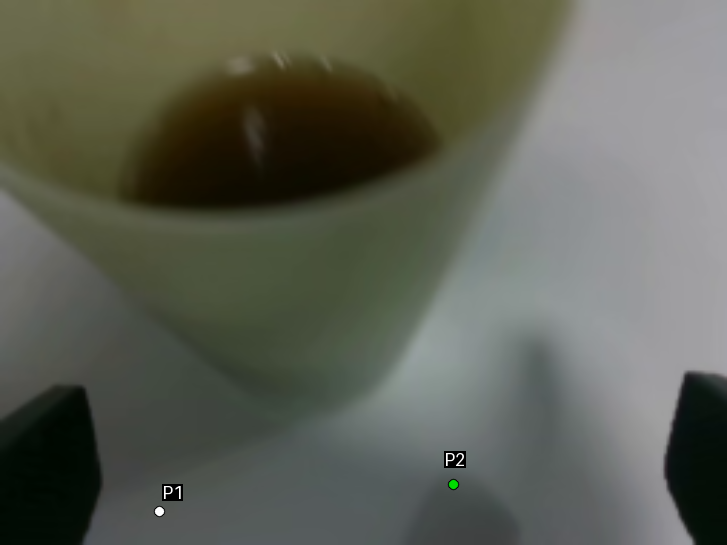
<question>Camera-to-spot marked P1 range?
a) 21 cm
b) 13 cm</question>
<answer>b) 13 cm</answer>
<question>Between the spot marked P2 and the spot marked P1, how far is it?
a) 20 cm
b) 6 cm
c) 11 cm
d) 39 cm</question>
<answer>b) 6 cm</answer>
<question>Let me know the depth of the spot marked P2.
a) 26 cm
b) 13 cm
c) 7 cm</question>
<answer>b) 13 cm</answer>
